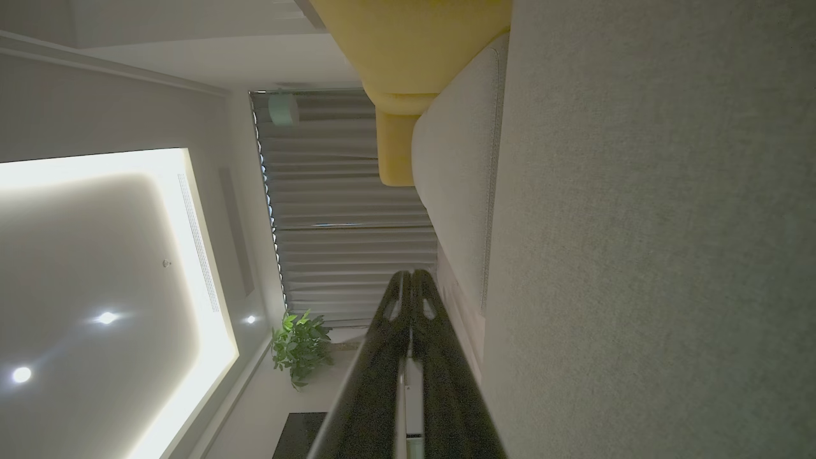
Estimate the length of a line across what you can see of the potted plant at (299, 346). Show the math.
Real span ≈ 76.4 cm
Opposite edges: (275, 366), (326, 326)
Apparent span = √((326 - 275)² + (366 - 326)²) = 65 px
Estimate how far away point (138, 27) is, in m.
1.507
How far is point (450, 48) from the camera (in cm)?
67.7
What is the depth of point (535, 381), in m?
0.269
